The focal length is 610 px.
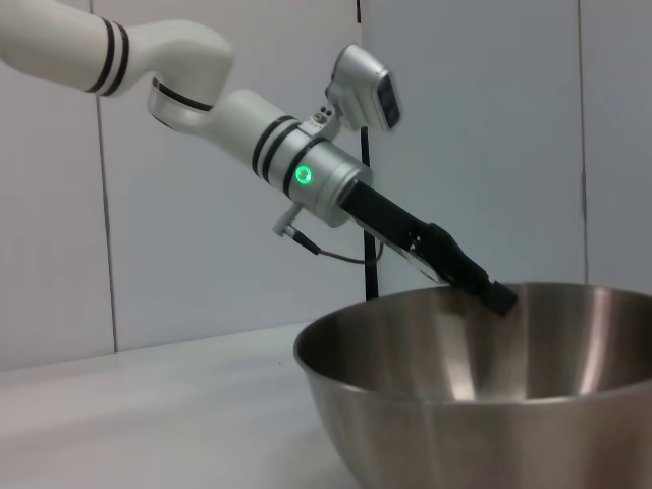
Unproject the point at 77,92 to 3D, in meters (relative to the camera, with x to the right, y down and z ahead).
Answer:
(-0.321, -0.194, 0.784)

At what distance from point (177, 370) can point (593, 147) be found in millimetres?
529

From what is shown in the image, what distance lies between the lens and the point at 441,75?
33.28 inches

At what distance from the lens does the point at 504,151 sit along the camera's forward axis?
77.1 centimetres

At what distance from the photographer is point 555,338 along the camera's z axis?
43.5 cm

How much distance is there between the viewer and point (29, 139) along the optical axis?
76.1 cm

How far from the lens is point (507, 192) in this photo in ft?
2.544

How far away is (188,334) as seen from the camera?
2.904 ft

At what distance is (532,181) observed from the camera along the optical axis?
2.436ft

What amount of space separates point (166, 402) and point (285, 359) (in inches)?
7.32

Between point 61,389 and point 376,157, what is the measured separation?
56.9cm

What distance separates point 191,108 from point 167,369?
35.6cm

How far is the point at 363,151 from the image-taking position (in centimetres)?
100.4

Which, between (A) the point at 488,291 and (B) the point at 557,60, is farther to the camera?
(B) the point at 557,60

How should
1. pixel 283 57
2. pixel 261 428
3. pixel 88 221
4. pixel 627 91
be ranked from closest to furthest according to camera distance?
pixel 261 428
pixel 627 91
pixel 88 221
pixel 283 57

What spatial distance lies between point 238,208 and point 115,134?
0.195 metres

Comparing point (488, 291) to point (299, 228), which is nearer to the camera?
point (488, 291)

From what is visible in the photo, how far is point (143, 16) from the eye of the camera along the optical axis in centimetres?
81.6

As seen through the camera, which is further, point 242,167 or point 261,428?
point 242,167

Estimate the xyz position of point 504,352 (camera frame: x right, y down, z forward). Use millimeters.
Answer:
(126, 79, 454)

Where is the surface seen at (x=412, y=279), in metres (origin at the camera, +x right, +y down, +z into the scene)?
(0.123, 0.053, 0.959)

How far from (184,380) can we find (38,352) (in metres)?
0.238

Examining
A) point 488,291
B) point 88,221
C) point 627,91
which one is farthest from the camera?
point 88,221
